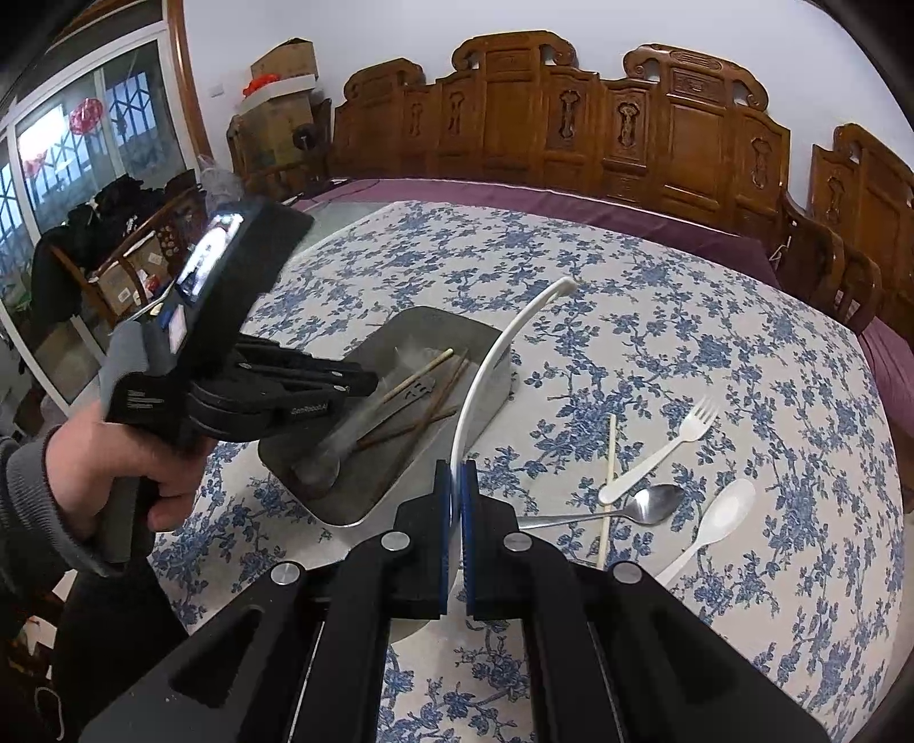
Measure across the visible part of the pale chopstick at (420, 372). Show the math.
Actual span ~ 9.3 cm
Opposite edges: (378, 403), (452, 350)
Apparent span = sqrt((452 - 378)**2 + (403 - 350)**2) = 91 px
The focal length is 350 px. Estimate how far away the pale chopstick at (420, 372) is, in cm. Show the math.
Depth = focal length * actual span / apparent span = 350 * 9.3 / 91 = 35.8 cm
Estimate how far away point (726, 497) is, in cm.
21.1
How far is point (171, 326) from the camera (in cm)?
11.4
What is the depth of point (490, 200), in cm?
104.3
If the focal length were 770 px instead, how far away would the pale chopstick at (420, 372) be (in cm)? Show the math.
Depth = focal length * actual span / apparent span = 770 * 9.3 / 91 = 78.7 cm
